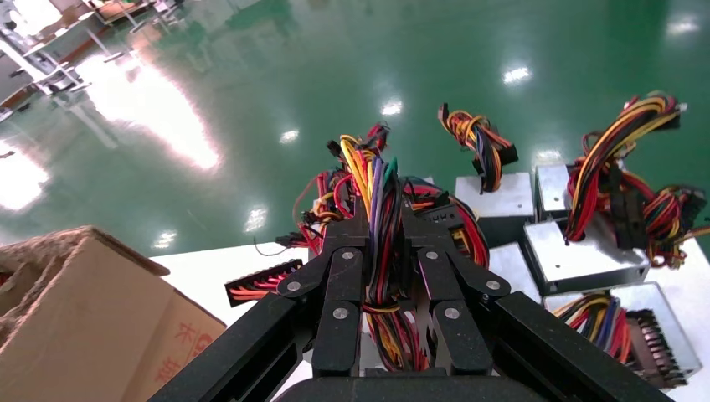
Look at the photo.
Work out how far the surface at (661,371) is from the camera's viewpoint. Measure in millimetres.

~244 mm

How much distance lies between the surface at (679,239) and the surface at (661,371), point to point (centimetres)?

~15.1 cm

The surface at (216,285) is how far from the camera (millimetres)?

~687 mm

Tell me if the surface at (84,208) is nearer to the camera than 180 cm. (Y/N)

N

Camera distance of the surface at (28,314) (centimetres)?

~35.7 cm

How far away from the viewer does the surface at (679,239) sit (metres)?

~0.333 m

